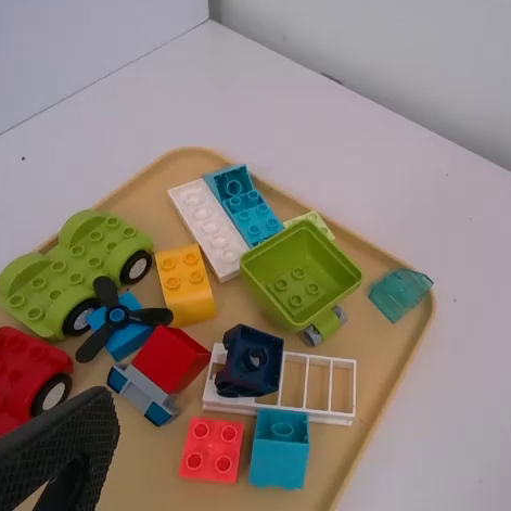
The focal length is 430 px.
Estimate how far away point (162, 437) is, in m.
0.26
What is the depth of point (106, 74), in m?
0.45
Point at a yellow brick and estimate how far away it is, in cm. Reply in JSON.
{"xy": [186, 285], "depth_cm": 29.5}
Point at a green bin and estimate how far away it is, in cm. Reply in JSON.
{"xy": [299, 275], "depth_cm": 31.3}
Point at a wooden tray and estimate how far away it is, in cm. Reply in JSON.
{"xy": [380, 409], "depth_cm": 28.8}
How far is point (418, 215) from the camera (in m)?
0.40
